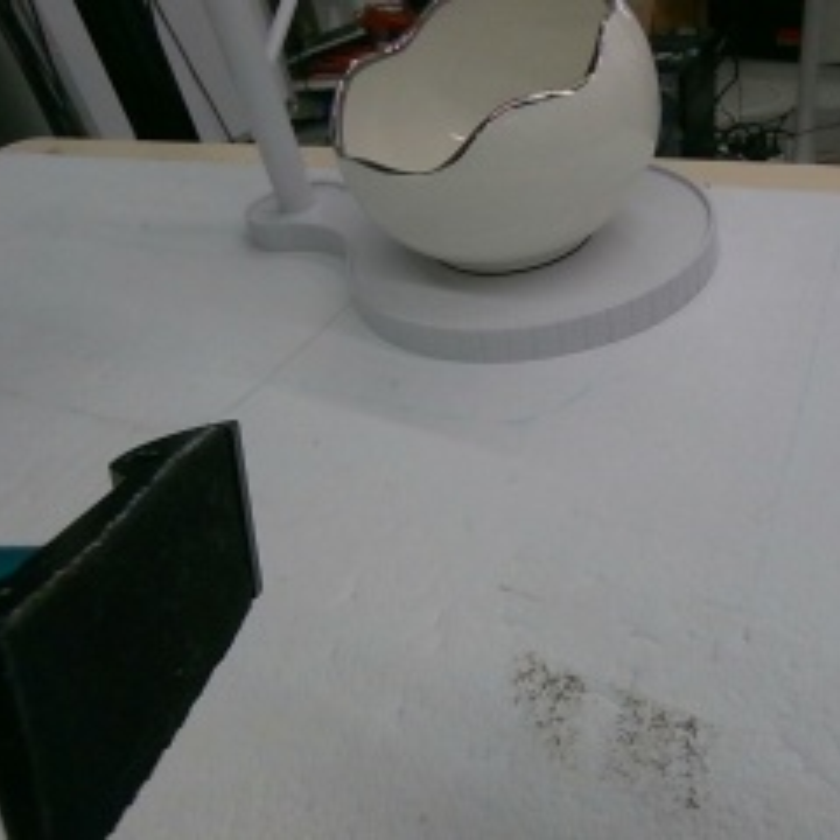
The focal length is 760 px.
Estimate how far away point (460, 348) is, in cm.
29.5
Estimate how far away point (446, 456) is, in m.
0.256
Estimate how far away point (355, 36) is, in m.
2.663
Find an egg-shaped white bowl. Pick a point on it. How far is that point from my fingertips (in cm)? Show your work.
Where the fingertips would meet: pixel (591, 463), depth ≈ 11.2 cm
Egg-shaped white bowl: pixel (498, 117), depth ≈ 25.2 cm
Ahead = object depth − fingertip depth = 25.2 − 11.2 = 14.0 cm
Right of the fingertips ≈ -1.9 cm
Down from the fingertips ≈ -10.7 cm
Straight-line distance = √(ahead² + right² + down²) = √(14.0² + (-1.9)² + (-10.7)²) = 17.7 cm
